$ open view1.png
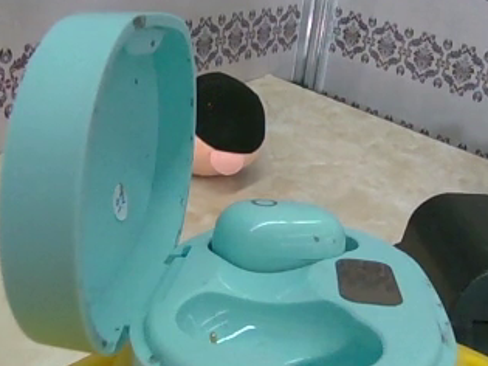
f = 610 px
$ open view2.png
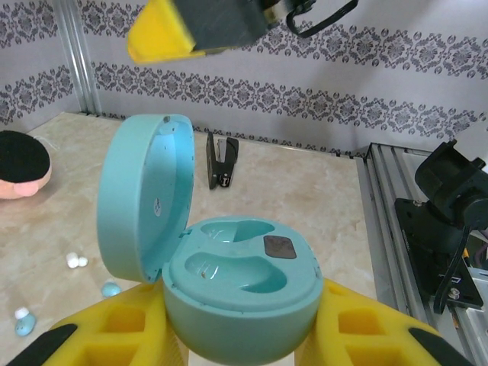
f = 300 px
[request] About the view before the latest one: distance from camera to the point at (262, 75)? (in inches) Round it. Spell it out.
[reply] Thirty-five inches
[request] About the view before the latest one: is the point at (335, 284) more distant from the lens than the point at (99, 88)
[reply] Yes
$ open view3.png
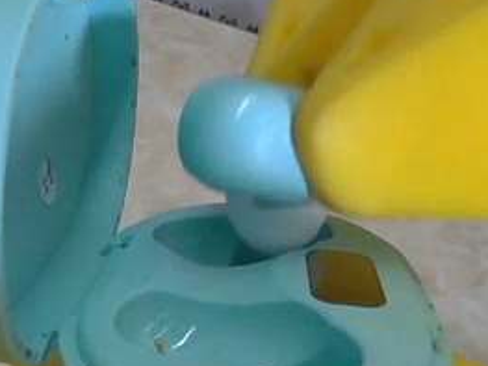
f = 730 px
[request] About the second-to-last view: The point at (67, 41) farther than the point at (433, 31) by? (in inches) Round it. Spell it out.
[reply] Six inches
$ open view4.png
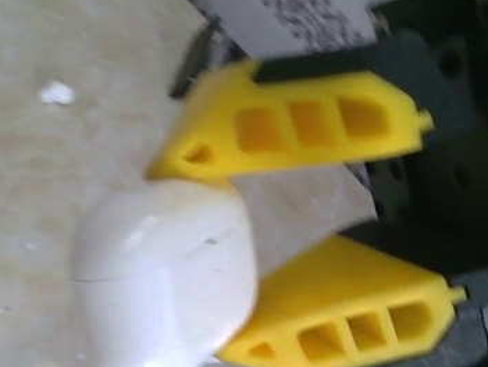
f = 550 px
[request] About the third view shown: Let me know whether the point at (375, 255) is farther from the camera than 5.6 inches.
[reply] No
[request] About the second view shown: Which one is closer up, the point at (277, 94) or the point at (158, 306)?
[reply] The point at (158, 306)
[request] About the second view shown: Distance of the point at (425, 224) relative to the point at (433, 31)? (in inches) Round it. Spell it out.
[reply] Fifteen inches
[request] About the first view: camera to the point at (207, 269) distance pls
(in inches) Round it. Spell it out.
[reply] Three inches
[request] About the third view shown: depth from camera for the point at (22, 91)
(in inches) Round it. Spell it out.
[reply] Three inches
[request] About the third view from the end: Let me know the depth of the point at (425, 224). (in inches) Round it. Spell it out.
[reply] Sixteen inches
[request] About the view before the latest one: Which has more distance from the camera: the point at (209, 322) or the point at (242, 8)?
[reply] The point at (242, 8)
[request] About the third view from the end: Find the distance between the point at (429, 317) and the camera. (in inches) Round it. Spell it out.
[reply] Fourteen inches
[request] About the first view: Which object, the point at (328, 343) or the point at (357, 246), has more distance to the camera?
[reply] The point at (357, 246)
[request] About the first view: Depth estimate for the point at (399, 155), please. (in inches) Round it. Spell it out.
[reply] Twenty-eight inches
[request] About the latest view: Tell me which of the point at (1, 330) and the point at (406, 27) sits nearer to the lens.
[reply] The point at (406, 27)
